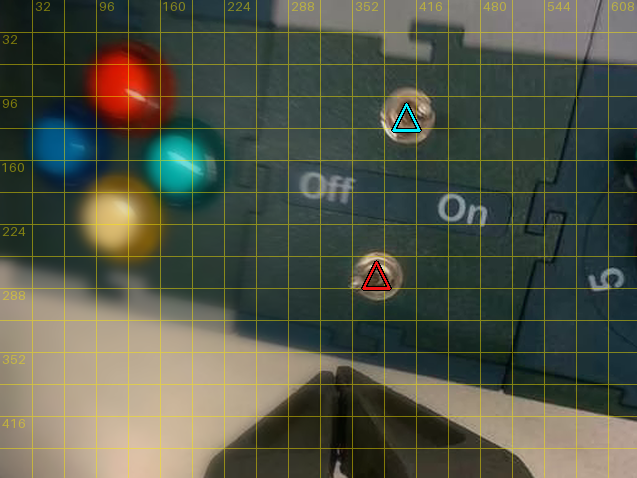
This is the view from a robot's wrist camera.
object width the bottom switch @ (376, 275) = 2 cm.
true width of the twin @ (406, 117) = 2 cm.
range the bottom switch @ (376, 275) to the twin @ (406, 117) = 5 cm.
